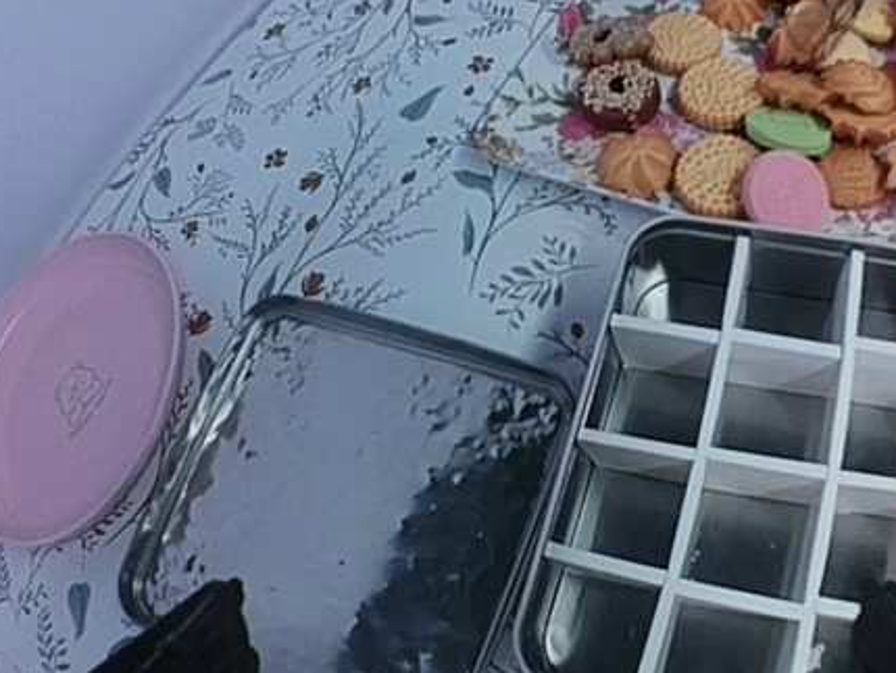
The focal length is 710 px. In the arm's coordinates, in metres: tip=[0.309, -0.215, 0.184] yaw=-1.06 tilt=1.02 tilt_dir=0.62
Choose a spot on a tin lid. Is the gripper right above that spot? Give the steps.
Tin lid: at (357, 467)
Going straight down, the gripper lands at: (636, 654)
Error right in the image: about -0.121 m
Error up in the image: about 0.081 m
Image right, in the arm's axes = (cos(yaw), sin(yaw)) = (cos(-1.06), sin(-1.06)) = (0.489, -0.872)
Image up, in the arm's axes = (-sin(yaw), cos(yaw)) = (0.872, 0.489)
Move = error right * image right + error up * image up = -0.121 * (0.489, -0.872) + 0.081 * (0.872, 0.489) = (0.011, 0.145) m
New position = tip + move = (0.309, -0.215) + (0.011, 0.145) = (0.320, -0.070) m
Length of the move = sqrt(0.011^2 + 0.145^2) = 0.145 m
Lined up (within 0.02 m)? 0.145 >= 0.02, so no
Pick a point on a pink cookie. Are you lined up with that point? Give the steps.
Pink cookie: at (784, 182)
Going straight down, the gripper lands at: (636, 654)
Error right in the image: about 0.081 m
Error up in the image: about 0.195 m
Image right, in the arm's axes = (cos(yaw), sin(yaw)) = (cos(-1.06), sin(-1.06)) = (0.489, -0.872)
Image up, in the arm's axes = (-sin(yaw), cos(yaw)) = (0.872, 0.489)
Move = error right * image right + error up * image up = 0.081 * (0.489, -0.872) + 0.195 * (0.872, 0.489) = (0.210, 0.025) m
New position = tip + move = (0.309, -0.215) + (0.210, 0.025) = (0.519, -0.190) m
Length of the move = sqrt(0.210^2 + 0.025^2) = 0.211 m
Lined up (within 0.02 m)? 0.211 >= 0.02, so no
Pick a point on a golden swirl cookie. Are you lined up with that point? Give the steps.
Golden swirl cookie: at (717, 92)
Going straight down, the gripper lands at: (636, 654)
Error right in the image: about 0.060 m
Error up in the image: about 0.265 m
Image right, in the arm's axes = (cos(yaw), sin(yaw)) = (cos(-1.06), sin(-1.06)) = (0.489, -0.872)
Image up, in the arm's axes = (-sin(yaw), cos(yaw)) = (0.872, 0.489)
Move = error right * image right + error up * image up = 0.060 * (0.489, -0.872) + 0.265 * (0.872, 0.489) = (0.260, 0.077) m
New position = tip + move = (0.309, -0.215) + (0.260, 0.077) = (0.569, -0.138) m
Length of the move = sqrt(0.260^2 + 0.077^2) = 0.271 m
Lined up (within 0.02 m)? 0.271 >= 0.02, so no
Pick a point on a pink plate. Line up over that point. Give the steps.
Pink plate: at (69, 376)
Going straight down, the gripper lands at: (636, 654)
Error right in the image: about -0.327 m
Error up in the image: about 0.134 m
Image right, in the arm's axes = (cos(yaw), sin(yaw)) = (cos(-1.06), sin(-1.06)) = (0.489, -0.872)
Image up, in the arm's axes = (-sin(yaw), cos(yaw)) = (0.872, 0.489)
Move = error right * image right + error up * image up = -0.327 * (0.489, -0.872) + 0.134 * (0.872, 0.489) = (-0.043, 0.351) m
New position = tip + move = (0.309, -0.215) + (-0.043, 0.351) = (0.266, 0.136) m
Length of the move = sqrt((-0.043)^2 + 0.351^2) = 0.354 m
Lined up already (within 0.02 m)? 0.354 >= 0.02, so no
